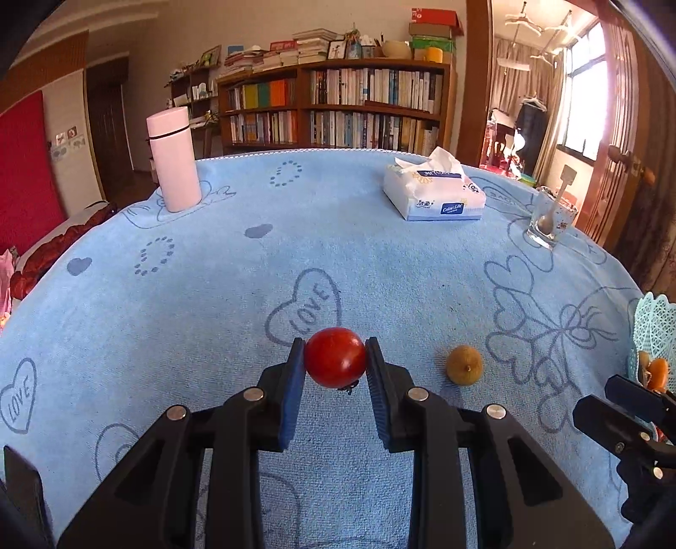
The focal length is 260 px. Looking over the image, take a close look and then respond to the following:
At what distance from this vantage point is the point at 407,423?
67 mm

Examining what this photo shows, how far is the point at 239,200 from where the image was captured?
34.6 cm

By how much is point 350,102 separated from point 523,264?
1.283 m

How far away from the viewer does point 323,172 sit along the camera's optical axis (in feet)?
1.300

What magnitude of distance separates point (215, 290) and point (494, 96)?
17.378 feet

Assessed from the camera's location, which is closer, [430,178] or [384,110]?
[430,178]

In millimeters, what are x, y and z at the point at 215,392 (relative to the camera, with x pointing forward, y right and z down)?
(146, -78, 75)

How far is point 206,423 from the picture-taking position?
0.067 metres

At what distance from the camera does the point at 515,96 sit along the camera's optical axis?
2862 mm

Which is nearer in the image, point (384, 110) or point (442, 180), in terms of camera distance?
point (442, 180)

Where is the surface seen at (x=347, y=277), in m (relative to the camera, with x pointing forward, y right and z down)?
(0.230, 0.011, -0.001)

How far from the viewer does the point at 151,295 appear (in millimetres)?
197

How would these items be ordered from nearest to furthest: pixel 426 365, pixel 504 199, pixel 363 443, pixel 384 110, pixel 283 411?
pixel 283 411 < pixel 363 443 < pixel 426 365 < pixel 504 199 < pixel 384 110

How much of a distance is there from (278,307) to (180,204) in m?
0.269

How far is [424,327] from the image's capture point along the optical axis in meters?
0.191

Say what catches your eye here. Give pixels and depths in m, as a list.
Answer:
- pink flask (173, 164): 0.291 m
- round table (380, 262): 0.245 m
- small brown round fruit (464, 365): 0.145 m
- tissue pack (433, 194): 0.289 m
- red tomato (334, 357): 0.107 m
- spoon (549, 218): 0.272 m

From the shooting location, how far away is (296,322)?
0.194 meters

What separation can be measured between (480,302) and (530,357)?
0.230ft
